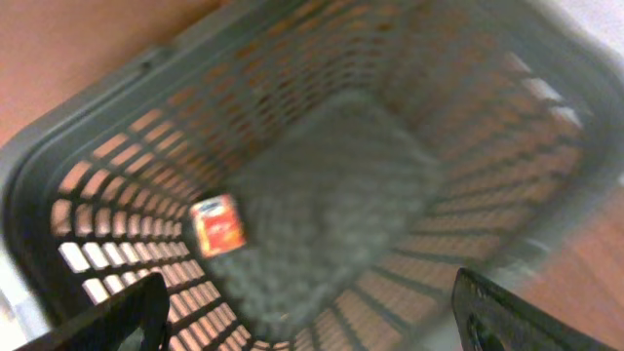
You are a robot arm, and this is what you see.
left or right to line up w/ the small orange carton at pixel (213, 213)? Use a full sentence. Measured against the claw, the small orange carton lies left.
Along the approach vector, what's the offset from the TCP to the basket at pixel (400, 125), in inches? Use a full sentence. The approach-axis offset between the TCP and the basket is 15.5 inches.
Side offset from my fingertips to the basket, in inches? Use a full sentence. The left/right displacement of the basket relative to the tool tip is 5.2 inches to the right.
